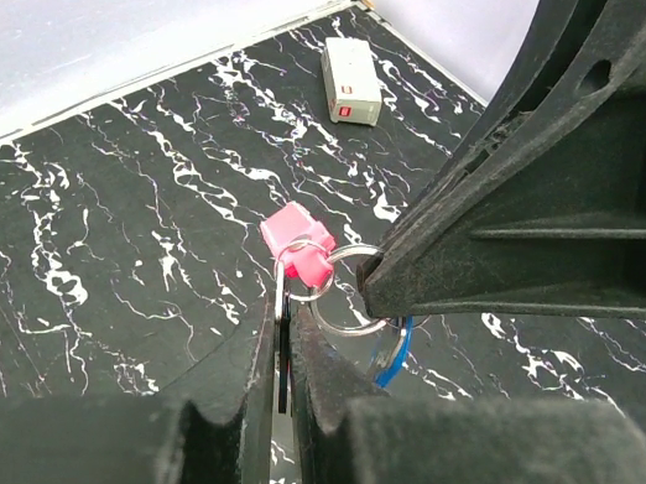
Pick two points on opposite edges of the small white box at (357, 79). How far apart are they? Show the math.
Real size ≈ 5.9 cm
Opposite edges: (326, 85), (376, 77)
Size in the image = √((376 − 326)² + (85 − 77)²) = 51 px
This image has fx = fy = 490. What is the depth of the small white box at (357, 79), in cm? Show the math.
Distance from the camera = focal length × real size / size in the image = 490 × 5.9 / 51 = 56.7 cm
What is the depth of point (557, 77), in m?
0.132
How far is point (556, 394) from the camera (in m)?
0.429
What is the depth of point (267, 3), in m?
0.634
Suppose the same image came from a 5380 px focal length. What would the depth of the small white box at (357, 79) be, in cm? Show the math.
Distance from the camera = focal length × real size / size in the image = 5380 × 5.9 / 51 = 622.4 cm
